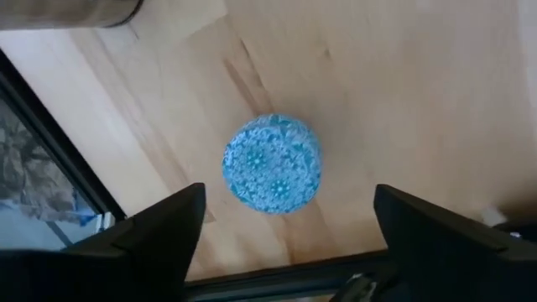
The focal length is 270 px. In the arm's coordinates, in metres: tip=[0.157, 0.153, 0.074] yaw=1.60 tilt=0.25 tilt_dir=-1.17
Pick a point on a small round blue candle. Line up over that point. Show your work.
Small round blue candle: pixel (272, 164)
Where the gripper would land: (305, 150)
Offset right in the picture ≈ -0.018 m
Offset up in the picture ≈ -0.009 m
Picture right, in the arm's axes = (cos(yaw), sin(yaw)) = (cos(1.60), sin(1.60)) = (-0.029, 1.000)
Picture up, in the arm's axes = (-sin(yaw), cos(yaw)) = (-1.000, -0.029)
Move = offset right * picture right + offset up * picture up = -0.018 * (-0.029, 1.000) + (-0.009) * (-1.000, -0.029) = (0.010, -0.018) m
Target = tip + move = (0.157, 0.153) + (0.010, -0.018) = (0.167, 0.135) m
Length of the move = sqrt(0.010^2 + (-0.018)^2) = 0.021 m
Already lined up (within 0.02 m)? 0.021 >= 0.02, so no
